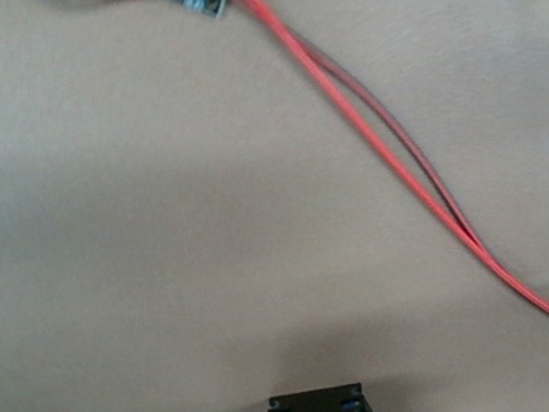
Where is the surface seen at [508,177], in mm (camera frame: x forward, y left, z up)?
(188, -76, 9)

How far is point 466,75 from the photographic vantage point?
7.23 inches

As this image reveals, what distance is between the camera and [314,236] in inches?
7.66

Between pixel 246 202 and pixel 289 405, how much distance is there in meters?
0.069

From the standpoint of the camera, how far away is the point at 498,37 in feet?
0.595

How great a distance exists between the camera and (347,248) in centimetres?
19.5

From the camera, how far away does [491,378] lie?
0.201 m

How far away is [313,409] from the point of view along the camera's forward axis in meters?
0.192

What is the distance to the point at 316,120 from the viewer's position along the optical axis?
188mm

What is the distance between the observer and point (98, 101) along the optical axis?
19.0 centimetres

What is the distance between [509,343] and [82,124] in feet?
0.514

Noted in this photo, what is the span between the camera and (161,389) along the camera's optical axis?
0.677ft

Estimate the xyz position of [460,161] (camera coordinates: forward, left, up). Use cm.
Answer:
(18.8, -6.0, 1.4)

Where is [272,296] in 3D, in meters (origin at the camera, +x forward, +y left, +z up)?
(0.199, 0.000, -0.030)

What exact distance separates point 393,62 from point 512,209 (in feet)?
0.203

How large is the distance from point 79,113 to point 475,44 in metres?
0.123

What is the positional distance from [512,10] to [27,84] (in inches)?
5.86

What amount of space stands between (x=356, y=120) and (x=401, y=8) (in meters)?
0.036
